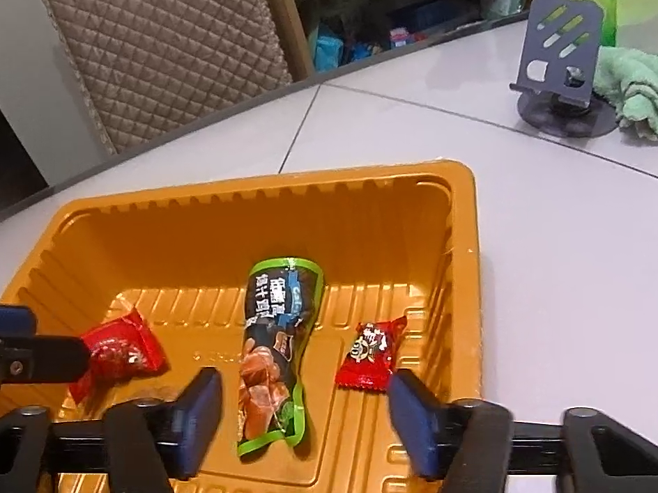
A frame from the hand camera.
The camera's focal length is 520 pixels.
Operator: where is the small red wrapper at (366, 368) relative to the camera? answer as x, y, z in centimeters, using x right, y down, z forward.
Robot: (2.9, 5.6, 25.1)
